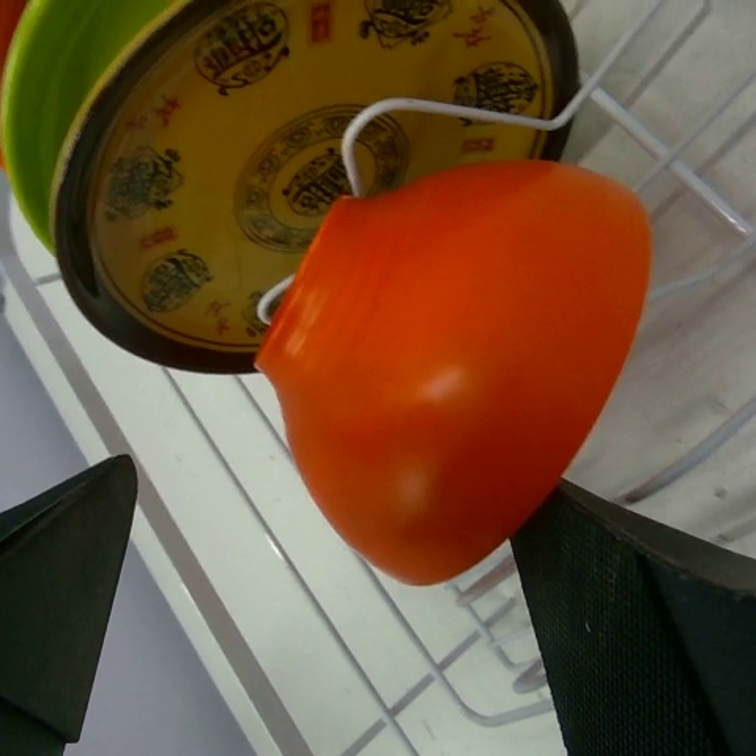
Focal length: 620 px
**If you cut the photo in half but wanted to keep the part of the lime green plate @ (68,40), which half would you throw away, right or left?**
right

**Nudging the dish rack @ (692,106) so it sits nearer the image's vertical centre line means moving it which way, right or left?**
left

